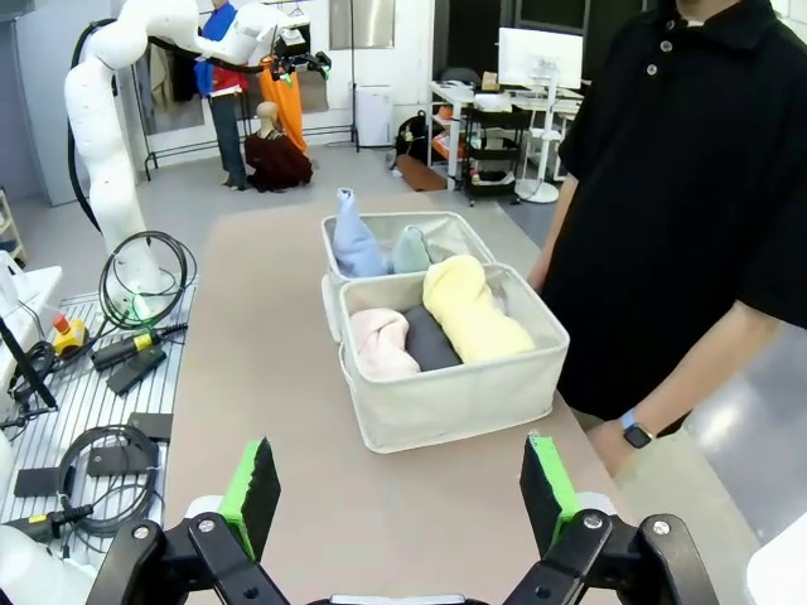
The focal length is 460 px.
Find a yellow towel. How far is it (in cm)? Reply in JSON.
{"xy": [458, 296], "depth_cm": 65.4}
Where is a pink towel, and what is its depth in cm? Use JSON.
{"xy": [380, 330], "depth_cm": 65.8}
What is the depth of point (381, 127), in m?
4.116
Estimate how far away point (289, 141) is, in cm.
328.3
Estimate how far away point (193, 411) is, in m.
0.647
